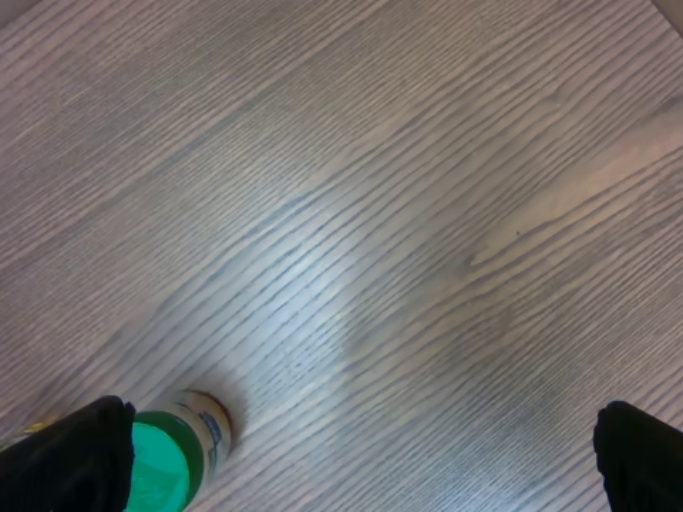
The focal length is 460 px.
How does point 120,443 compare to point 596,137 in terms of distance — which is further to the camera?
point 596,137

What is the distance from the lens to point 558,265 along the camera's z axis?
349 mm

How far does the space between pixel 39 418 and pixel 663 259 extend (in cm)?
49.7

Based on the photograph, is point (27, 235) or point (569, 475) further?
point (27, 235)

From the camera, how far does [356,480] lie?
34.7 centimetres

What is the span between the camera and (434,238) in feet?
1.167

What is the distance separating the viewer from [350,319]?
355 millimetres

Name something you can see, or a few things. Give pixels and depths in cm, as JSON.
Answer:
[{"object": "jar", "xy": [168, 454], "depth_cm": 27.2}]

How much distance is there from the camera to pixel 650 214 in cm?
34.8

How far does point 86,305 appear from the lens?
0.367 m

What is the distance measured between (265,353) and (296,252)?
0.081m

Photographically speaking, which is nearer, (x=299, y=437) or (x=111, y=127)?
(x=299, y=437)

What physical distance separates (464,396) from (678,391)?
0.549ft

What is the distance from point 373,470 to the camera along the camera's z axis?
34.7cm

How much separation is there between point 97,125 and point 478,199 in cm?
30.6

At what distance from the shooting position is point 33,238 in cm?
37.3

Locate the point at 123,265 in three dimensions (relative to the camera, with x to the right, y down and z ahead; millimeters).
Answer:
(-167, 7, 368)

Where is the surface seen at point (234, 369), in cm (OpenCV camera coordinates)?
(-8.1, 8.6, 35.8)
